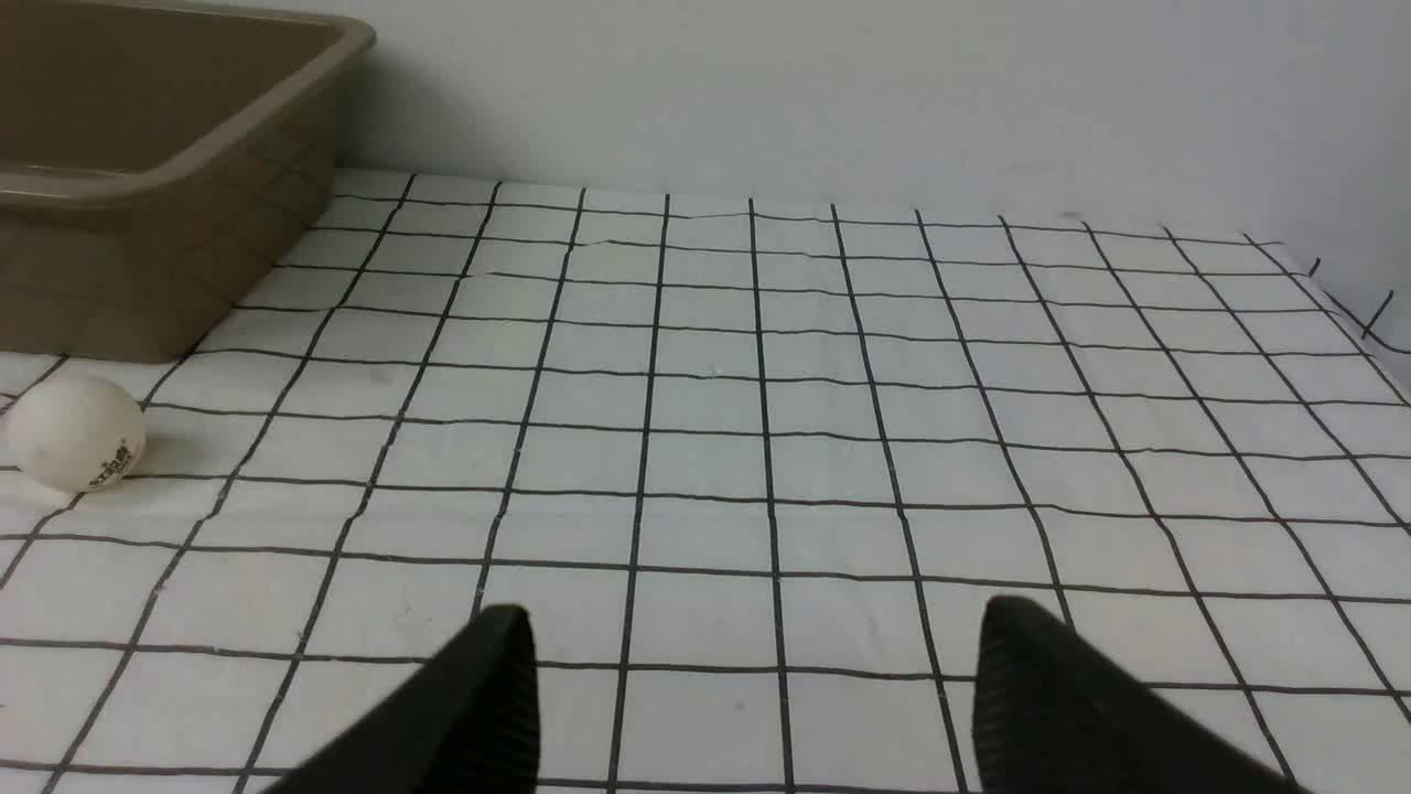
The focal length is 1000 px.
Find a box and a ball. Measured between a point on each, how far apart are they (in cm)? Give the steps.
Box: pixel (165, 255), depth ≈ 35.9 cm
Ball: pixel (74, 433), depth ≈ 31.3 cm
Difference in the image plane ≈ 6.3 cm
Depth difference = 35.9 - 31.3 = 4.6 cm
Total distance = √(difference in the image plane² + depth difference²) = √(6.3² + 4.6²) = 7.8 cm
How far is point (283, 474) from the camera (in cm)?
35.0
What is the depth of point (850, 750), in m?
0.284
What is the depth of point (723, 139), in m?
0.549
